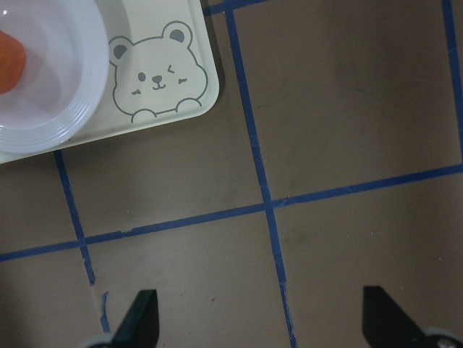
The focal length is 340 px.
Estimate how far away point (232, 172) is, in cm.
41.2
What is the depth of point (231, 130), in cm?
40.4
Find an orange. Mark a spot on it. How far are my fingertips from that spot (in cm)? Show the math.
Where the fingertips would meet: pixel (257, 295), depth ≈ 16.0 cm
Orange: pixel (11, 48), depth ≈ 36.9 cm
Forward = object depth − fingertip depth = 36.9 − 16.0 = 20.9 cm
Right of the fingertips ≈ -25.6 cm
Down from the fingertips ≈ -19.6 cm
Distance = √(forward² + right² + down²) = √(20.9² + (-25.6)² + (-19.6)²) = 38.4 cm
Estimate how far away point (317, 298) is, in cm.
43.1
